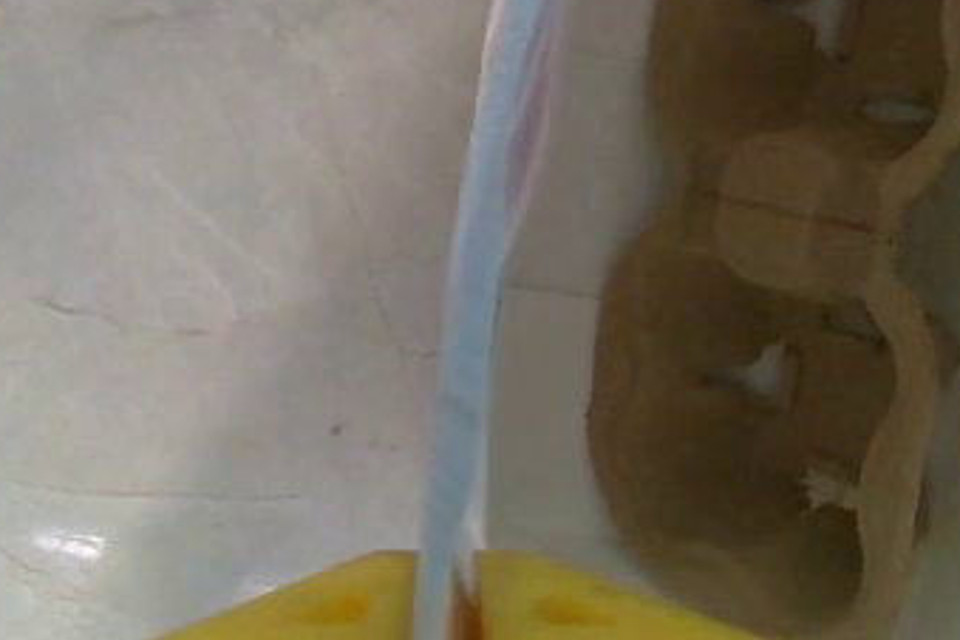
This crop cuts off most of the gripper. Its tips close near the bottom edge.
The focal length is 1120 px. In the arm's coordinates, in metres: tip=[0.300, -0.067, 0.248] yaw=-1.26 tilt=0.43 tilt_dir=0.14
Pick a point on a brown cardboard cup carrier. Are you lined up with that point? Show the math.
Brown cardboard cup carrier: pixel (800, 329)
Spot straight below the gripper: (385, 290)
Gap right in the image ≈ 0.109 m
Gap up in the image ≈ -0.008 m
Image right, in the arm's axes = (cos(yaw), sin(yaw)) = (cos(-1.26), sin(-1.26)) = (0.306, -0.952)
Image up, in the arm's axes = (-sin(yaw), cos(yaw)) = (0.952, 0.306)
Move = gap right × image right + gap up × image up = 0.109 × (0.306, -0.952) + (-0.008) × (0.952, 0.306) = (0.026, -0.106) m
Goal = tip + move = (0.300, -0.067) + (0.026, -0.106) = (0.326, -0.173) m
Distance to move = √(0.026² + (-0.106)²) = 0.109 m
Lined up (within 0.02 m)? 0.109 ≥ 0.02, so no
